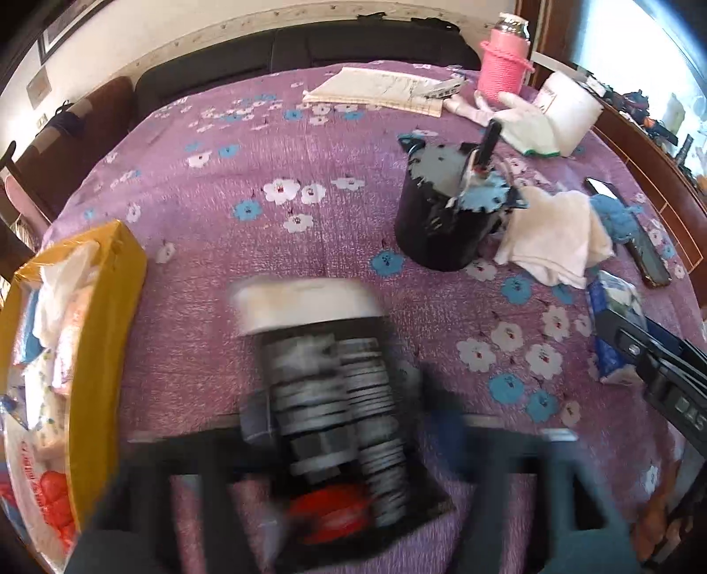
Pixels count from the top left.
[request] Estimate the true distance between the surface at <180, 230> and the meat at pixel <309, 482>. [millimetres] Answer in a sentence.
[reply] I can't find the meat in this picture.
[request] distance between the surface at <412, 336> and the tabletop at pixel <273, 247> (millimetres)? Answer in a sentence.
[reply] It's about 99 mm.
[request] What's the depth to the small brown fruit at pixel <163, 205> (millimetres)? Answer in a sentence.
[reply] I can't answer that: there isn't a small brown fruit in the photo.
